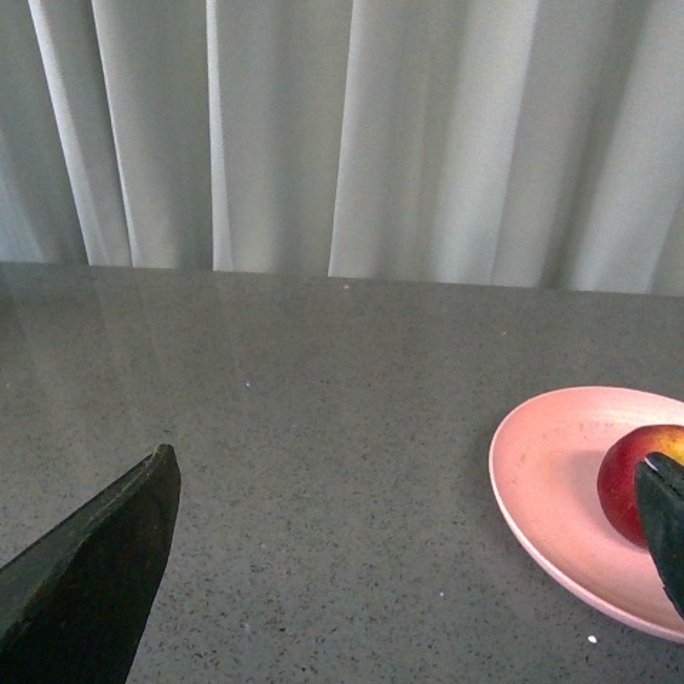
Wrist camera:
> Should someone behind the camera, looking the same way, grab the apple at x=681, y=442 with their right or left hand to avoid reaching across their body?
right
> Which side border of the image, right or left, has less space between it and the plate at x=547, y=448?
right
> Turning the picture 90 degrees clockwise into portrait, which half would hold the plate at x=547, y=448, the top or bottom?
bottom
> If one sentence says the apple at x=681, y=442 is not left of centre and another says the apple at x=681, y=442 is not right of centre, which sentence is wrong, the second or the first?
the second
